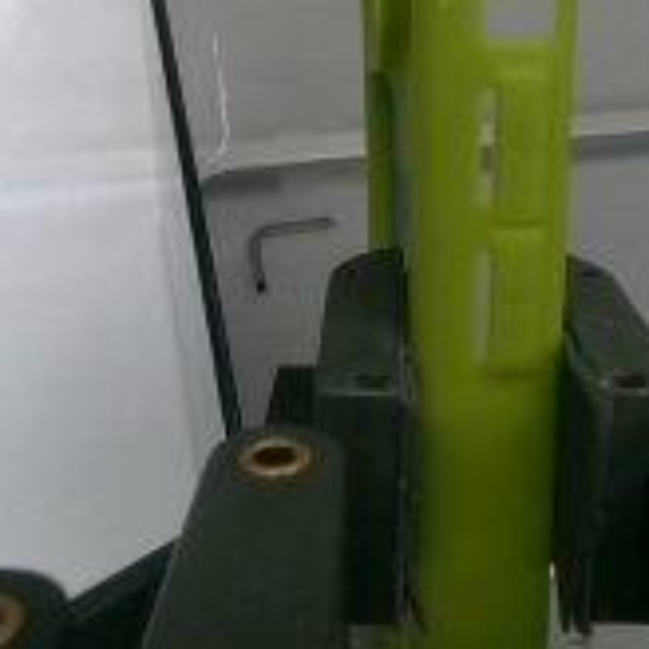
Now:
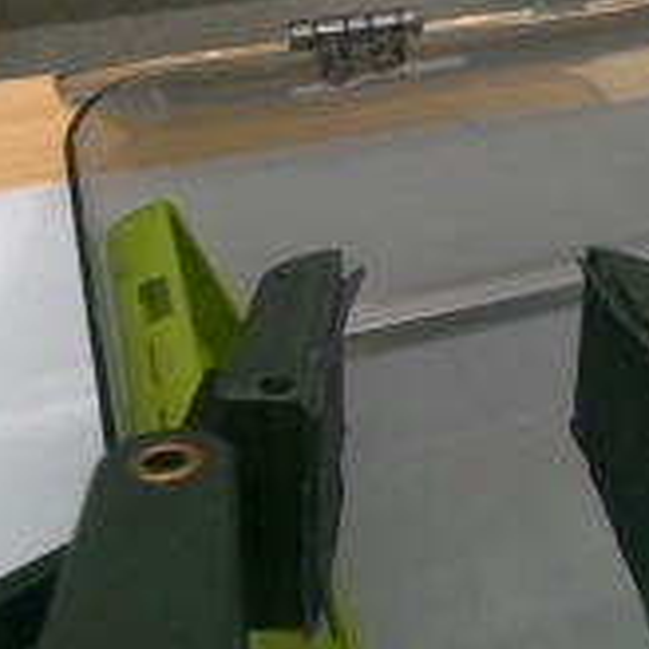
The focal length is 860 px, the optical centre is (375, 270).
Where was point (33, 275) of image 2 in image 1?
[34, 41]
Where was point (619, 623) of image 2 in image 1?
hidden
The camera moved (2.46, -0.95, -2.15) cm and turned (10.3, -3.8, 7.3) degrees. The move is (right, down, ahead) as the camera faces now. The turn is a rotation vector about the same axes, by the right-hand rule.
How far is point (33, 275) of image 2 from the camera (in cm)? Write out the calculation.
Same point in image 1: (34, 41)
Lens distortion: small
Corrected for the turn = (34, 41) rotated by (-10.3, 3.8, -7.3) degrees = (91, 243)
Shift in x = 91 - 33 = 58 px
Pixels from centre = 91 - 375 = -284 px
Depth = (focal length * move right - pixels from centre * move ahead) / shift = (860 * 2.46 - (-284) * (-2.15)) / 58 = (2115.6 - 610.6) / 58 = 1505 / 58 = 25.9 cm
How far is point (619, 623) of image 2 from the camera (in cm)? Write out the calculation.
Same point in image 1: hidden, so can't triangulate
Depth by eye ~ 19.8 cm
